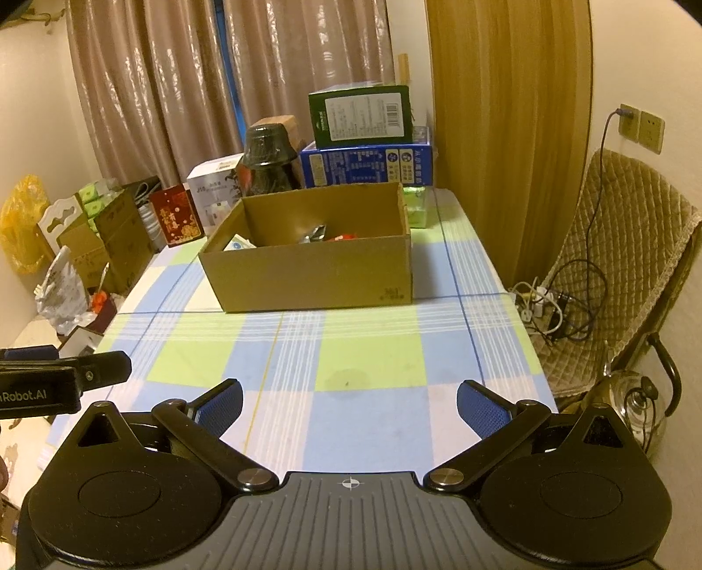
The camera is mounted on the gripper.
### does the spot at (377, 96) sit further than 40 inches away from the lens
(Y/N)
N.

### dist the spot at (573, 270) to the spot at (377, 96)?
Around 29.1 inches.

### Need depth of the spot at (150, 195) from the camera.
Around 27.0 inches.

